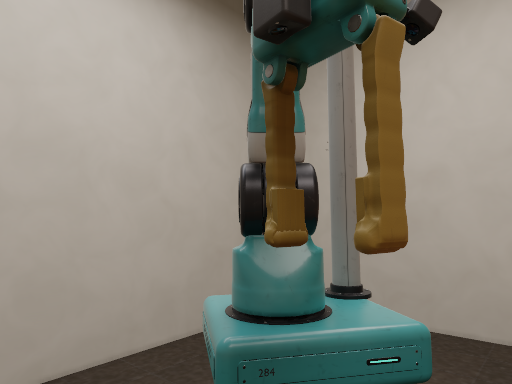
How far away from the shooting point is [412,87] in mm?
3328

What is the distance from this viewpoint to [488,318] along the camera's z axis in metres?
2.868

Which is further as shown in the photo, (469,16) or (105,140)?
(469,16)

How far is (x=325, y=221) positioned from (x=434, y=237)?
3.489ft

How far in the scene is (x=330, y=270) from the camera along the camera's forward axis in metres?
3.772

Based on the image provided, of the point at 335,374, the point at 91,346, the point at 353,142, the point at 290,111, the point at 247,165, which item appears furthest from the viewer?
the point at 91,346

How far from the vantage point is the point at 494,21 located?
9.639 feet

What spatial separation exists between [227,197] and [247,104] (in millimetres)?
1027

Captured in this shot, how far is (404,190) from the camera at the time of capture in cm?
19.7

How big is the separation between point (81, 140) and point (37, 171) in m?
0.353

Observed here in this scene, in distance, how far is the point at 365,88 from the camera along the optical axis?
19.6cm

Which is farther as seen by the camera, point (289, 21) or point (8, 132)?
point (8, 132)

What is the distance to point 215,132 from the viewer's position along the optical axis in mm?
3442

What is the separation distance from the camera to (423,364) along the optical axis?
480mm

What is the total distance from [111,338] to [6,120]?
1.569 meters

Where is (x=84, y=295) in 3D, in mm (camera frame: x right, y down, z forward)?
(-1141, 688, 2437)

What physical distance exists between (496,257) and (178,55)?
3.063 meters

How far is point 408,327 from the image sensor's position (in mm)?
488

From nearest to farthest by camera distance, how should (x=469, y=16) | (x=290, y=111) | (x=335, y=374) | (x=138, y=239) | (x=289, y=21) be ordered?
(x=289, y=21), (x=290, y=111), (x=335, y=374), (x=138, y=239), (x=469, y=16)

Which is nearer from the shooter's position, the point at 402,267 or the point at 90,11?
the point at 90,11

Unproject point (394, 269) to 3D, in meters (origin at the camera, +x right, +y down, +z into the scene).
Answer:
(1.268, 0.709, 3.354)

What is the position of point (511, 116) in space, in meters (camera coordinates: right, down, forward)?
(1.977, -0.584, 2.834)

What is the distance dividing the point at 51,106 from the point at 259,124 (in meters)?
2.253
